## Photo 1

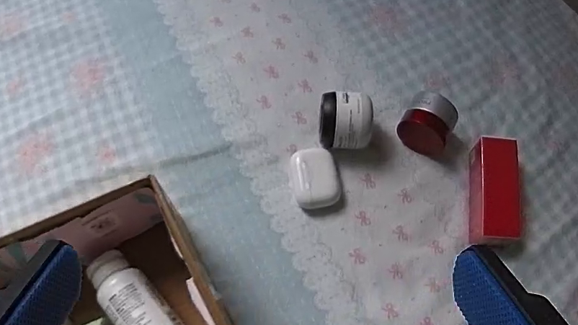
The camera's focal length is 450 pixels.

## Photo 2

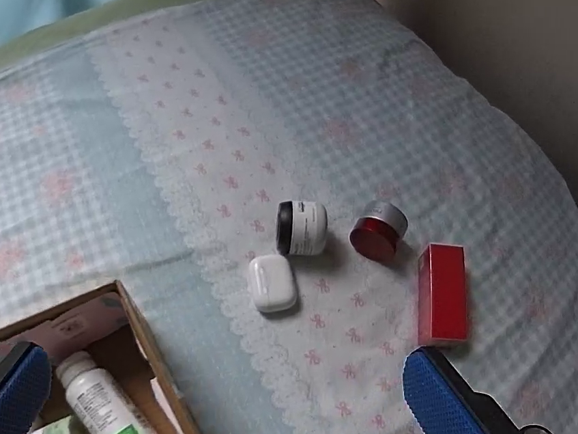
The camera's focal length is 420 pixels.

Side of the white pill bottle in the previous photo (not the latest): left.
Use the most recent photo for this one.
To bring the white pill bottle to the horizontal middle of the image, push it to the right.
